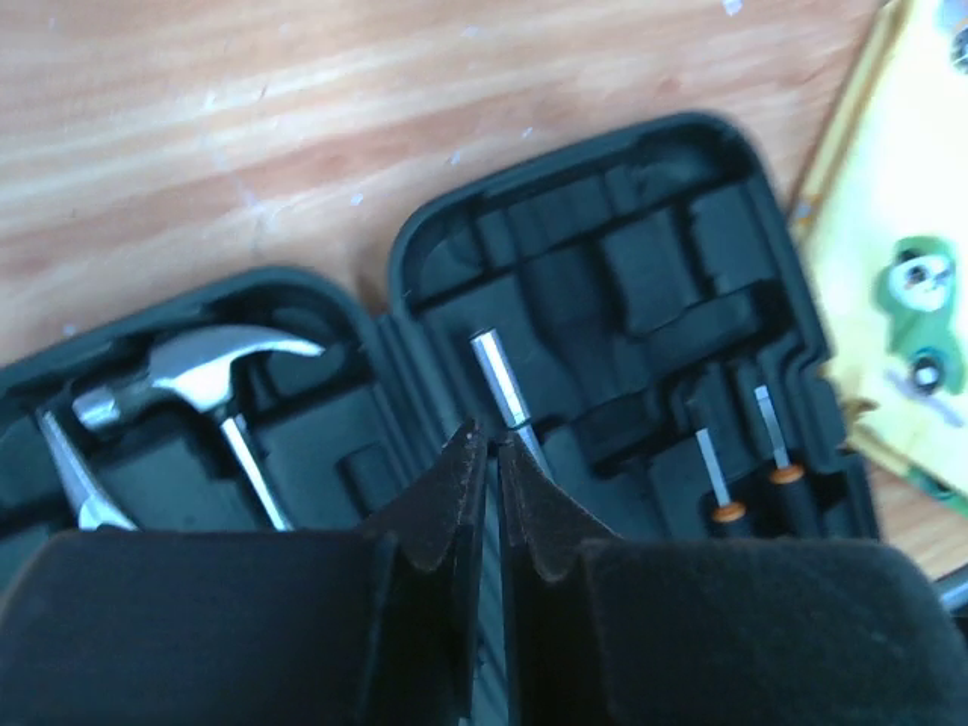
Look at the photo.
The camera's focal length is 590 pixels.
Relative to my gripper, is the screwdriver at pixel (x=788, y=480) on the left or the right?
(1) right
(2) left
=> 1
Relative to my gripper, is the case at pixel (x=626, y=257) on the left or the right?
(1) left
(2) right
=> 2
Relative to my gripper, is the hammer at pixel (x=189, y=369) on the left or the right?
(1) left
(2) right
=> 1
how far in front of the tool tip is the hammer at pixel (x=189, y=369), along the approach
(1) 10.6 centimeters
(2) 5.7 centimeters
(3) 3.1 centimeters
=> 3
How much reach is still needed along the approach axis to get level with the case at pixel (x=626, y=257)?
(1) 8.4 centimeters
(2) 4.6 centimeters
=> 1
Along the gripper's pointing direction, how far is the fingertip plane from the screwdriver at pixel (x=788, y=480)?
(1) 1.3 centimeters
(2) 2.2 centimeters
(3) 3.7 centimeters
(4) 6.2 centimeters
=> 3
